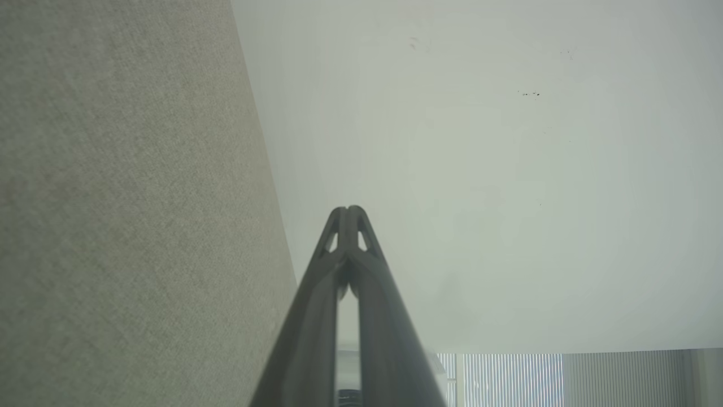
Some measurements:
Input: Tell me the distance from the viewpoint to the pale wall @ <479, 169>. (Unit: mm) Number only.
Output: 672
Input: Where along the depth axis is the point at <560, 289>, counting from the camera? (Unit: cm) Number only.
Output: 92.7
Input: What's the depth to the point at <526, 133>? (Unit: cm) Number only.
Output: 61.7
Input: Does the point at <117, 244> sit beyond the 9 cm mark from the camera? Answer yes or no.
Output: Yes
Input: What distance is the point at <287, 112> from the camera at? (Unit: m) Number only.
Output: 0.598
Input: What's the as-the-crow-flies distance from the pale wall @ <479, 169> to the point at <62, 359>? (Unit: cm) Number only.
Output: 71.6
